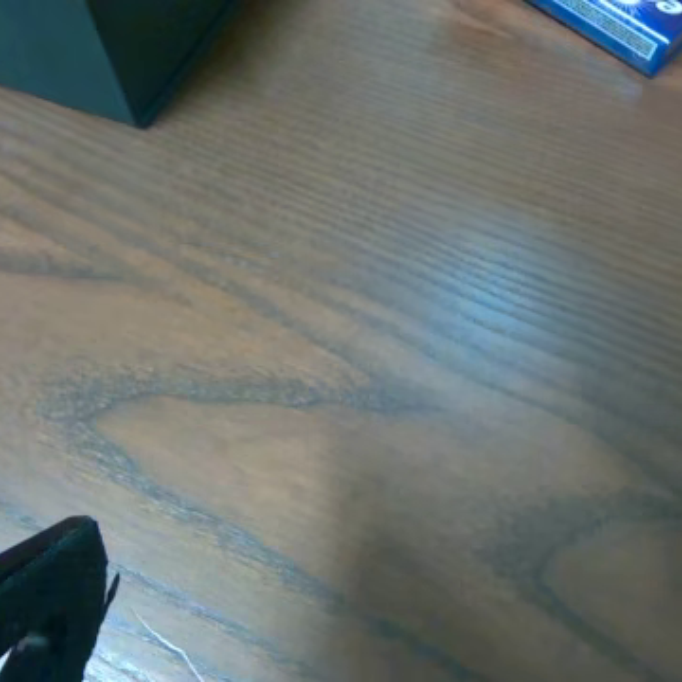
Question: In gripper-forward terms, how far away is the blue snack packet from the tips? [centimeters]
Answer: 21.6 cm.

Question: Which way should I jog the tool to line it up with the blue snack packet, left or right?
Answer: Right.

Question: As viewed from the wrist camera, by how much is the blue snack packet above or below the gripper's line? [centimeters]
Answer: 8.3 cm up.

